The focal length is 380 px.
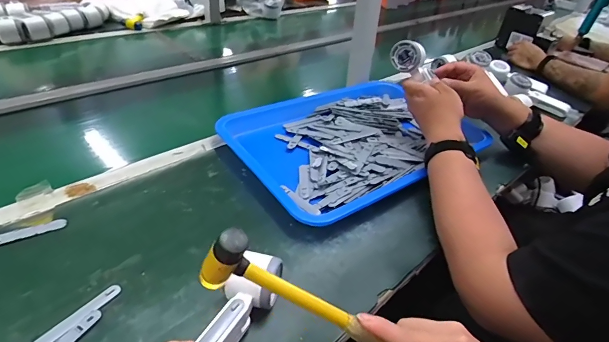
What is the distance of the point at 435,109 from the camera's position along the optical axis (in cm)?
63.4

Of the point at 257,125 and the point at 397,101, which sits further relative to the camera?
the point at 397,101

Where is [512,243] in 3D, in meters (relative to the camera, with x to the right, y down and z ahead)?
(0.275, 0.096, 0.490)

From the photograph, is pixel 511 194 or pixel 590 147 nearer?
pixel 590 147

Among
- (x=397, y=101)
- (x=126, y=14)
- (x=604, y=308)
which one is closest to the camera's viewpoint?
(x=604, y=308)

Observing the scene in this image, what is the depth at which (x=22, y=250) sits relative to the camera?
1.640 ft

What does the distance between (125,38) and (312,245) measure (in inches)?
40.38

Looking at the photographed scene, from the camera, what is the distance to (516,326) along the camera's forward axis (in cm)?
43.4

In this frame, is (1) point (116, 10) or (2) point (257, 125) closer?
(2) point (257, 125)

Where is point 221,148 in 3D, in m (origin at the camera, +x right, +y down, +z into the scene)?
(-0.152, -0.042, 0.711)

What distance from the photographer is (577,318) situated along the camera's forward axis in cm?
37.5

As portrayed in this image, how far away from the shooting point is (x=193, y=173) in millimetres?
648

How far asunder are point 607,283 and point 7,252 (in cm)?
66.8

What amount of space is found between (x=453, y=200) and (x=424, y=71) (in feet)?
0.974

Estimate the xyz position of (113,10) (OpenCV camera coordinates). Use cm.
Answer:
(-62.8, -52.9, 127.3)

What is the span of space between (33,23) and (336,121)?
89.0 cm

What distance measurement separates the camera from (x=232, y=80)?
2.071 metres

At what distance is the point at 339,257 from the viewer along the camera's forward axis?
1.705 ft

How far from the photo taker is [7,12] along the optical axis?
3.816 feet

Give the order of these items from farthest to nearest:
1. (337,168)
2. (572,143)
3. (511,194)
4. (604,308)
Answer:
(511,194), (572,143), (337,168), (604,308)

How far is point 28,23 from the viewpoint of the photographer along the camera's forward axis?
3.412 feet

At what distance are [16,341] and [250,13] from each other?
1298 mm

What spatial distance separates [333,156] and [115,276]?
37.8 centimetres
